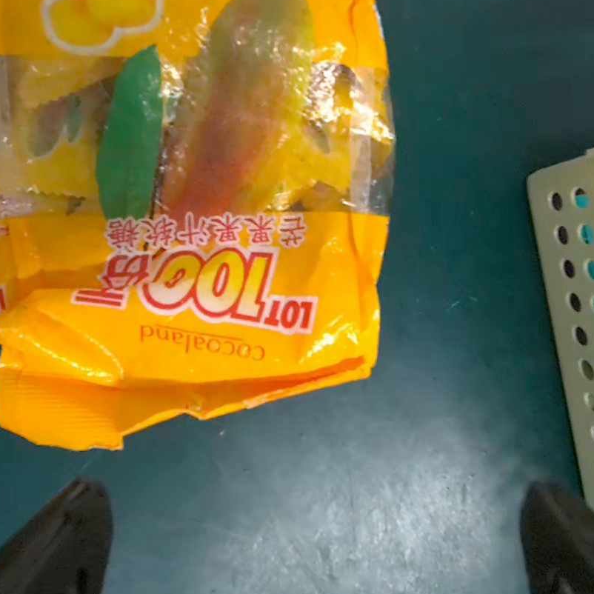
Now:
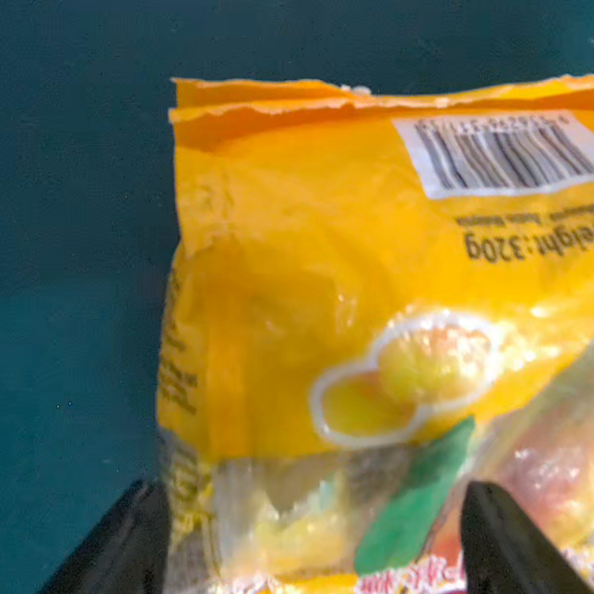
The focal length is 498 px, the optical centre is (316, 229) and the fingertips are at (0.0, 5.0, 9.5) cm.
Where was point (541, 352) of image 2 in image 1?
[196, 7]
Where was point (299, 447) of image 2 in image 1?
[36, 49]
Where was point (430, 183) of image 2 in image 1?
out of view
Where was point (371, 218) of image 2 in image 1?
out of view
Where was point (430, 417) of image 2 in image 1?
[123, 38]
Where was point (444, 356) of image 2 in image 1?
out of view
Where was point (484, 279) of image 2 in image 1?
out of view
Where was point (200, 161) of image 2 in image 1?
out of view
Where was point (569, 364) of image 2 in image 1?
[216, 18]
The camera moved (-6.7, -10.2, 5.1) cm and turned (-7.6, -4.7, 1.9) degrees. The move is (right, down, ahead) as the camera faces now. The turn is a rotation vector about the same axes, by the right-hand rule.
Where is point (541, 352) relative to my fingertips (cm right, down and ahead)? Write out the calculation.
In image 1: (196, 7)
Lens distortion: small
Corrected for the turn = (196, 7) rotated by (7.6, 4.7, -1.9) degrees = (223, -69)
Shift in y = -69 − 352 = -421 px
Pixels from centre = -69 − 229 = -298 px
Depth = (focal length × move down − pixels from centre × move ahead) / shift = (498 × (-10.2) − (-298) × 5.1) / (-421) = (-5079.6 − (-1519.8)) / (-421) = -3559.8 / (-421) = 8.5 cm
Right of the camera = (x − centre x) × depth / focal length = (541 − 316) × 8.5 / 498 = 3.8 cm
Down from the camera = (y − centre y) × depth / focal length = (352 − 229) × 8.5 / 498 = 2.1 cm
From the fingertips = (right, down, depth) − fingertips = (3.8, 2.1, 8.5) − (0.0, 5.0, 9.5) = (3.8, -2.9, -1.0) cm
Between the fingers? no
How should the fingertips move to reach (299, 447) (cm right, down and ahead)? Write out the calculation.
In image 1: (36, 49)
Lens distortion: small
Corrected for the turn = (36, 49) rotated by (7.6, 4.7, -1.9) degrees = (67, -11)
Shift in y = -11 − 447 = -458 px
Pixels from centre = -11 − 229 = -240 px
Depth = (focal length × move down − pixels from centre × move ahead) / shift = (498 × (-10.2) − (-240) × 5.1) / (-458) = (-5079.6 − (-1224)) / (-458) = -3855.6 / (-458) = 8.4 cm
Right of the camera ≈ -0.3 cm
Down from the camera ≈ 3.5 cm
From the fingertips = (right, down, depth) − fingertips = (-0.3, 3.5, 8.4) − (0.0, 5.0, 9.5) = (-0.3, -1.5, -1.1) cm
Between the fingers? no
